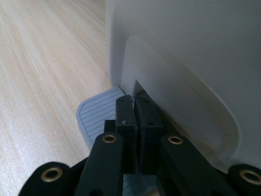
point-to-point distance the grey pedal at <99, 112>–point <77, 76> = 55 mm
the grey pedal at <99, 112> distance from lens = 99 mm
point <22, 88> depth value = 125 mm
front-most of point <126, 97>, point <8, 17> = Point <126, 97>
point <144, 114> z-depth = 81 mm
